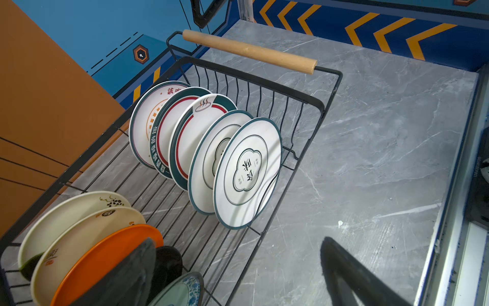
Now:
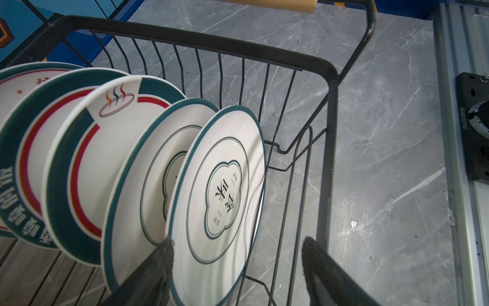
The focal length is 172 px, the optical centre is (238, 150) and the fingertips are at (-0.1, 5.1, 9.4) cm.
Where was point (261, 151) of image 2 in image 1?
[279, 152]
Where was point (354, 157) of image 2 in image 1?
[356, 176]
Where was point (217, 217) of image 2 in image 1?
[240, 178]
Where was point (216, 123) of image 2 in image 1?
[249, 125]
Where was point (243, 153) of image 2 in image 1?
[265, 149]
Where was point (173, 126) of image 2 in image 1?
[226, 122]
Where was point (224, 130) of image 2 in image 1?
[254, 130]
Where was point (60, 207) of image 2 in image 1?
[172, 158]
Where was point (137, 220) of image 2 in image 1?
[201, 172]
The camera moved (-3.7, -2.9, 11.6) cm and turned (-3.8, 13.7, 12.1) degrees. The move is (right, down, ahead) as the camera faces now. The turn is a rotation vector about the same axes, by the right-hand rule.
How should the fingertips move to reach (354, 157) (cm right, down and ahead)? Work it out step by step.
Match in image 1: (356, 176)
Lens distortion: small
Without the rotation = (356, 176) rotated by (3.8, -13.7, -12.1) degrees = (304, 144)
Disparity in x = 304 - 354 = -50 px
Pixels from centre = 304 - 238 = 66 px
Depth = (focal length * move right - pixels from centre * move ahead) / disparity = (172 * (-3.7) - 66 * 11.6) / (-50) = (-636.4 - 765.6) / (-50) = -1402 / (-50) = 28.0 cm
Right of the camera = (x - centre x) * depth / focal length = (354 - 238) * 28.0 / 172 = 18.9 cm
Down from the camera = (y - centre y) * depth / focal length = (157 - 150) * 28.0 / 172 = 1.1 cm
From the fingertips = (right, down, depth) - fingertips = (18.9, 1.1, 28.0) - (-0.1, 5.1, 9.4) = (19.0, -4.0, 18.6) cm
Would closing now pinch that exact spot? no
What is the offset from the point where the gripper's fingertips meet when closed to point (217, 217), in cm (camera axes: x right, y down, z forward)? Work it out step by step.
Match in image 1: (240, 178)
Lens distortion: small
Without the rotation = (240, 178) rotated by (3.8, -13.7, -12.1) degrees = (203, 170)
Disparity in y = 170 - 217 = -47 px
Pixels from centre = 170 - 150 = 20 px
Depth = (focal length * move down - pixels from centre * move ahead) / disparity = (172 * (-2.9) - 20 * 11.6) / (-47) = (-498.8 - 232) / (-47) = -730.8 / (-47) = 15.5 cm
Right of the camera: about -1.9 cm
Down from the camera: about 5.7 cm
From the fingertips = (right, down, depth) - fingertips = (-1.9, 5.7, 15.5) - (-0.1, 5.1, 9.4) = (-1.8, 0.6, 6.1) cm
Would closing now pinch that exact spot? no
